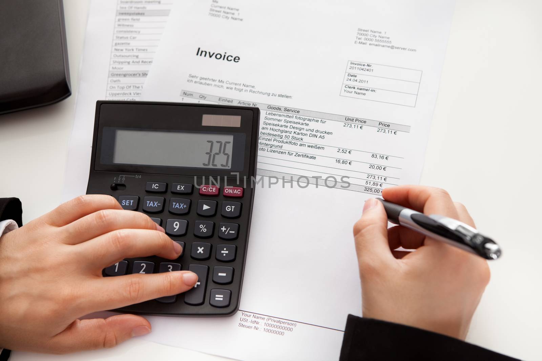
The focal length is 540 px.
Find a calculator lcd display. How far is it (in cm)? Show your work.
Location: (173, 148)
Endpoints: (113, 146), (231, 151)
Apparent span = √((231 - 113)² + (151 - 146)²) = 118 px
Real span ≈ 8.4 cm
Depth = focal length × real span / apparent span = 540 × 8.4 / 118 = 38.4 cm
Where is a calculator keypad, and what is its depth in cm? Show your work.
Location: (191, 239)
Endpoints: (175, 183), (212, 307)
Apparent span = √((212 - 175)² + (307 - 183)²) = 129 px
Real span ≈ 8.8 cm
Depth = focal length × real span / apparent span = 540 × 8.8 / 129 = 36.8 cm
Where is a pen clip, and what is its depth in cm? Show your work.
Location: (470, 237)
Endpoints: (431, 214), (500, 255)
Apparent span = √((500 - 431)² + (255 - 214)²) = 80 px
Real span ≈ 4.2 cm
Depth = focal length × real span / apparent span = 540 × 4.2 / 80 = 28.4 cm
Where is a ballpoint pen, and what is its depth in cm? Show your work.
Location: (443, 230)
Endpoints: (376, 198), (501, 252)
Apparent span = √((501 - 376)² + (252 - 198)²) = 136 px
Real span ≈ 7.4 cm
Depth = focal length × real span / apparent span = 540 × 7.4 / 136 = 29.4 cm
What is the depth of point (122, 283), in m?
0.34
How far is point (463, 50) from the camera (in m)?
0.41
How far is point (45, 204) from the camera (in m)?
0.41
